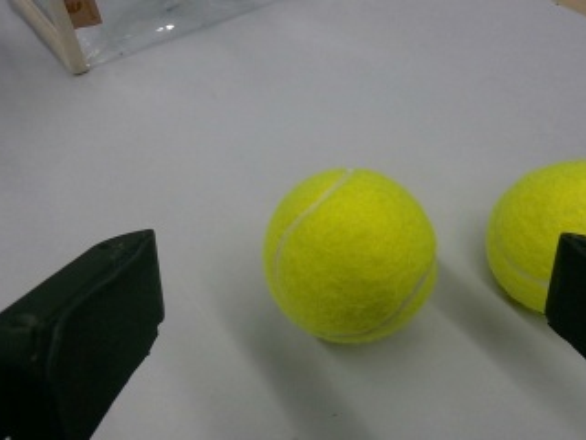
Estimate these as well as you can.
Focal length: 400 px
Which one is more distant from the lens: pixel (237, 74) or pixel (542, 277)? Pixel (237, 74) is deeper.
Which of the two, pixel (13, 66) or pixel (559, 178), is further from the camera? Pixel (13, 66) is the farther one.
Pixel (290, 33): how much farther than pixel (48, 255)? 4.1 in behind.
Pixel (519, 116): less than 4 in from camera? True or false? False
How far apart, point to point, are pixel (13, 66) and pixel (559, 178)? Around 13.0 in, point to point.
